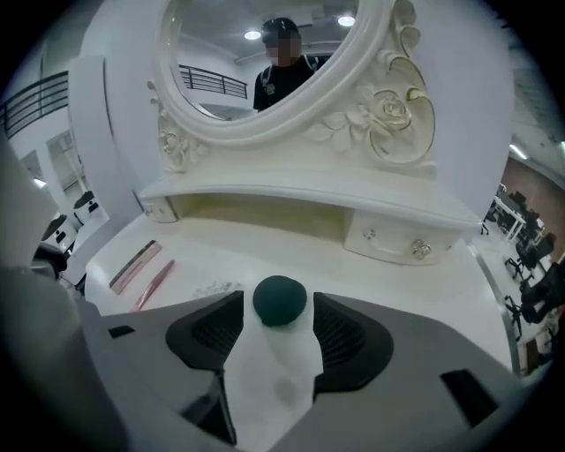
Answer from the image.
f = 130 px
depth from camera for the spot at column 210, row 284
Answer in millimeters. 146mm
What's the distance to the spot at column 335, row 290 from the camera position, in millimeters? 137mm
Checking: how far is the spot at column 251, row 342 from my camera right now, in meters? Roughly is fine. 0.10m
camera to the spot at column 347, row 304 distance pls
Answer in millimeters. 67mm
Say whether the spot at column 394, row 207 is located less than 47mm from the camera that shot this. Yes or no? no
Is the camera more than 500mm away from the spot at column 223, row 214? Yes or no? no
